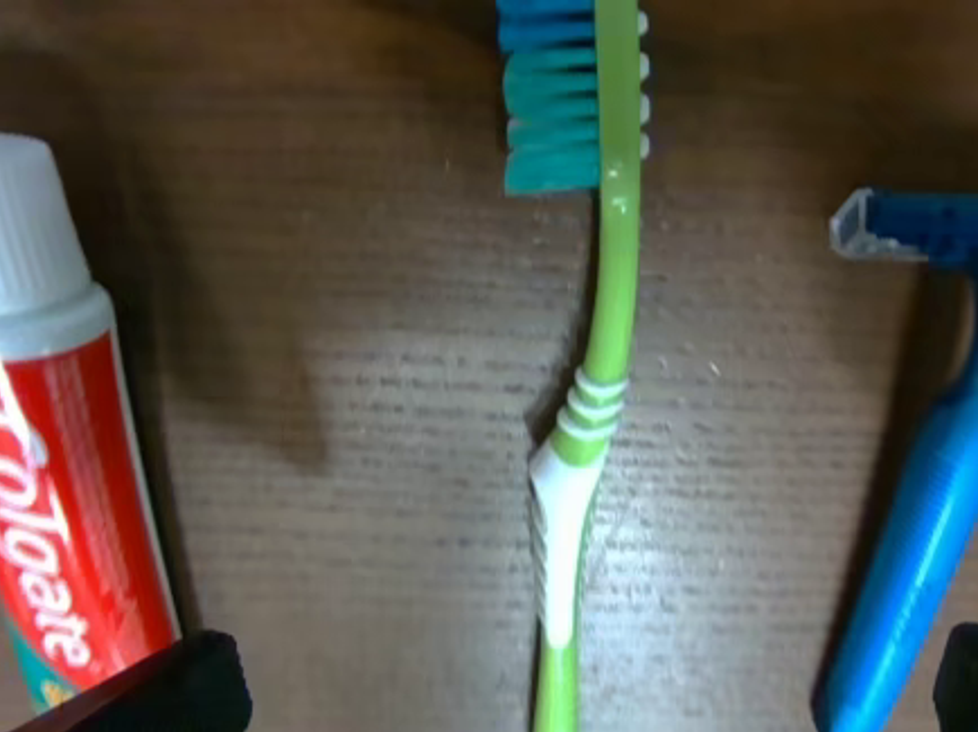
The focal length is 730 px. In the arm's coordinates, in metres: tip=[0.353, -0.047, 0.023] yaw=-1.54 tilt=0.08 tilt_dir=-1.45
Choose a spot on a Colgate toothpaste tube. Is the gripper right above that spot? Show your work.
Colgate toothpaste tube: at (21, 429)
Going straight down, the gripper lands at: (556, 554)
Error right in the image ≈ -0.067 m
Error up in the image ≈ 0.029 m
Image right, in the arm's axes = (cos(yaw), sin(yaw)) = (cos(-1.54), sin(-1.54)) = (0.031, -1.000)
Image up, in the arm's axes = (-sin(yaw), cos(yaw)) = (1.000, 0.031)
Move = error right × image right + error up × image up = -0.067 × (0.031, -1.000) + 0.029 × (1.000, 0.031) = (0.027, 0.068) m
Goal = tip + move = (0.353, -0.047) + (0.027, 0.068) = (0.380, 0.021) m
Distance to move = √(0.027² + 0.068²) = 0.073 m
Lined up (within 0.02 m)? 0.073 ≥ 0.02, so no
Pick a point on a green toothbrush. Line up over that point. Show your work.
Green toothbrush: at (587, 429)
Going straight down, the gripper lands at: (556, 554)
Error right in the image ≈ 0.005 m
Error up in the image ≈ 0.022 m
Image right, in the arm's axes = (cos(yaw), sin(yaw)) = (cos(-1.54), sin(-1.54)) = (0.031, -1.000)
Image up, in the arm's axes = (-sin(yaw), cos(yaw)) = (1.000, 0.031)
Move = error right × image right + error up × image up = 0.005 × (0.031, -1.000) + 0.022 × (1.000, 0.031) = (0.022, -0.004) m
Goal = tip + move = (0.353, -0.047) + (0.022, -0.004) = (0.375, -0.051) m
Distance to move = √(0.022² + (-0.004)²) = 0.022 m
Lined up to begin with (within 0.02 m)? 0.022 ≥ 0.02, so no
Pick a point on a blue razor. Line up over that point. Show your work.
Blue razor: at (947, 519)
Going straight down, the gripper lands at: (556, 554)
Error right in the image ≈ 0.059 m
Error up in the image ≈ 0.008 m
Image right, in the arm's axes = (cos(yaw), sin(yaw)) = (cos(-1.54), sin(-1.54)) = (0.031, -1.000)
Image up, in the arm's axes = (-sin(yaw), cos(yaw)) = (1.000, 0.031)
Move = error right × image right + error up × image up = 0.059 × (0.031, -1.000) + 0.008 × (1.000, 0.031) = (0.010, -0.059) m
Goal = tip + move = (0.353, -0.047) + (0.010, -0.059) = (0.363, -0.106) m
Distance to move = √(0.010² + (-0.059)²) = 0.060 m
Lined up to begin with (within 0.02 m)? 0.060 ≥ 0.02, so no
